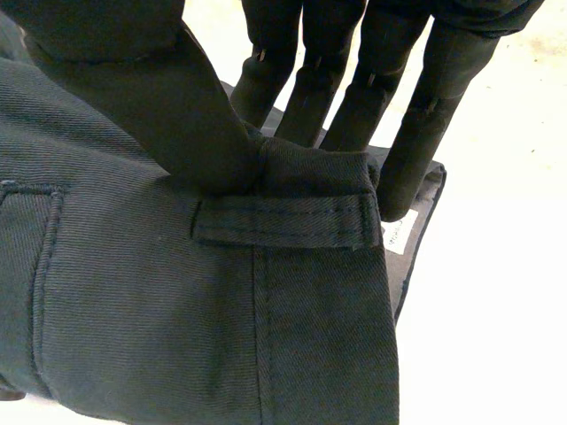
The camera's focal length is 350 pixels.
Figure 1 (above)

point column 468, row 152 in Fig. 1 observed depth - 21 inches
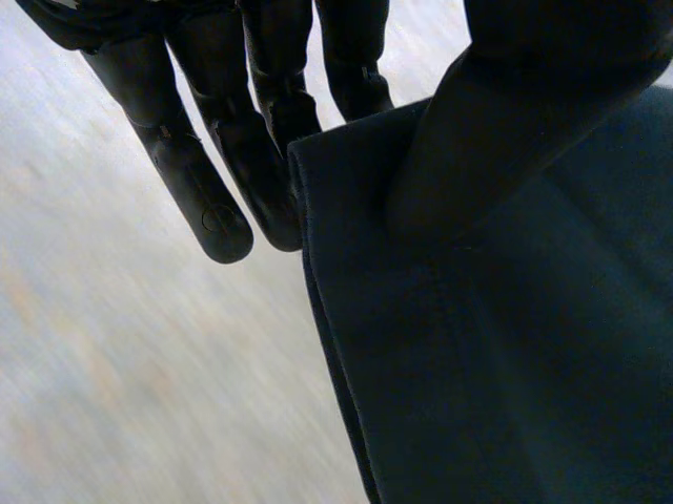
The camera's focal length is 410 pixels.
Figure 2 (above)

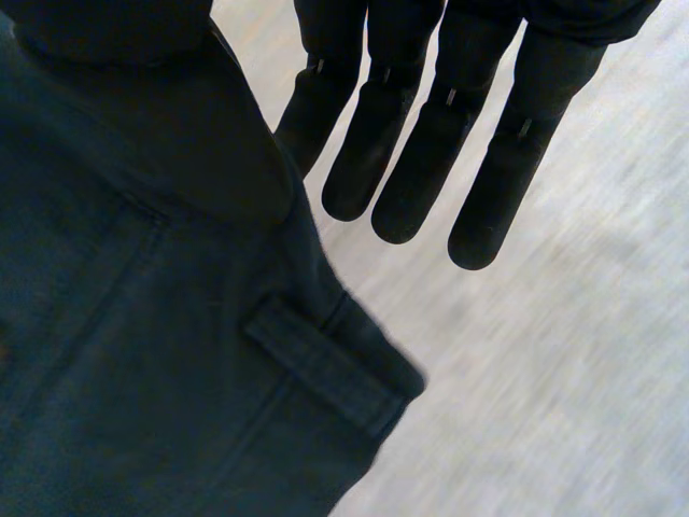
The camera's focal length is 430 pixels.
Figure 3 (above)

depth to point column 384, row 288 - 21 inches
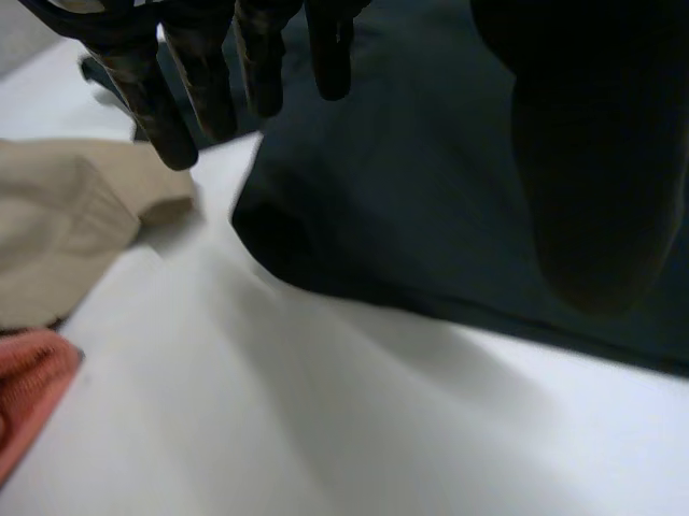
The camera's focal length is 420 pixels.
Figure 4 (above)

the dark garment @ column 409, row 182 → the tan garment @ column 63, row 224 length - 8 inches
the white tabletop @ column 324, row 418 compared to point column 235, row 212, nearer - the white tabletop @ column 324, row 418
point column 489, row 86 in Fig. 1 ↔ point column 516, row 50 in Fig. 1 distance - 2 inches
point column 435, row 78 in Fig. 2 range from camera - 30 inches
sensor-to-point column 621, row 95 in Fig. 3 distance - 21 inches
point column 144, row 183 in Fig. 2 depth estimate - 23 inches
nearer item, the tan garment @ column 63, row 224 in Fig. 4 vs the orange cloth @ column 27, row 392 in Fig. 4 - the orange cloth
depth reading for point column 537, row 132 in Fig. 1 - 22 inches
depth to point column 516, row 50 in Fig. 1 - 21 inches
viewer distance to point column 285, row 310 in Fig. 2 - 23 inches
